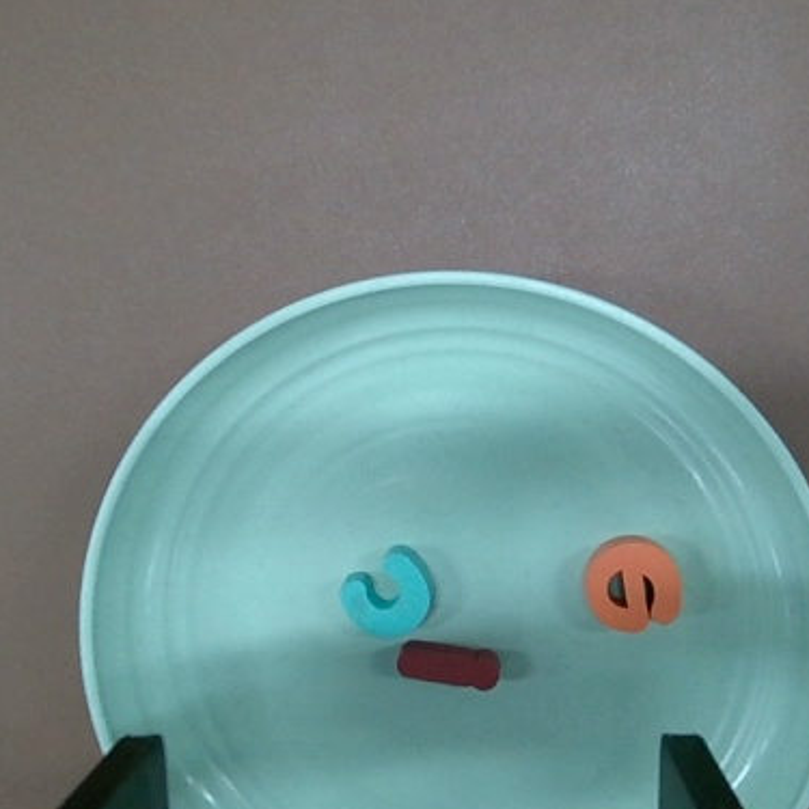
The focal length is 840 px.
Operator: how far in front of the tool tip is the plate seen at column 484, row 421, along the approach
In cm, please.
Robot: 6.8 cm
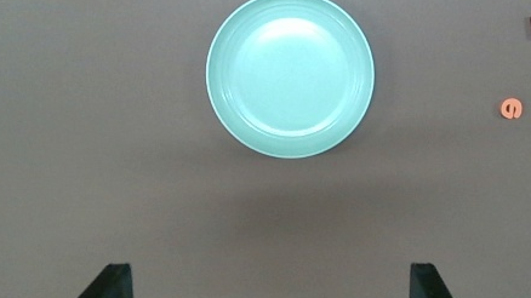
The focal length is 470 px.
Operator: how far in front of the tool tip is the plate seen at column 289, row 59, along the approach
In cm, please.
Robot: 41.7 cm
